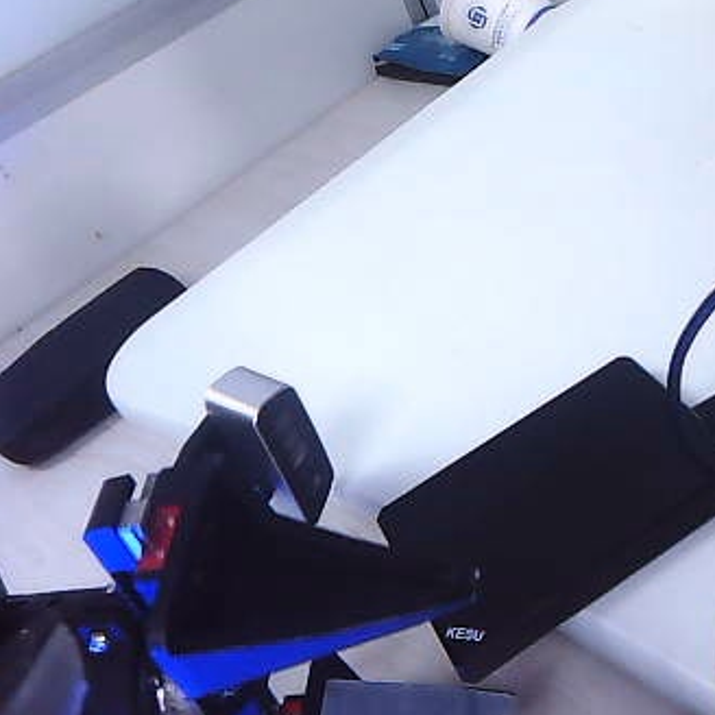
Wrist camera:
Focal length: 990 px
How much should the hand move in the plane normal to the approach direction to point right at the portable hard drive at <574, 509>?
right by 1.2 in; down by 6.9 in

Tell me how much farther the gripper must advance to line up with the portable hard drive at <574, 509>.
about 7.2 in

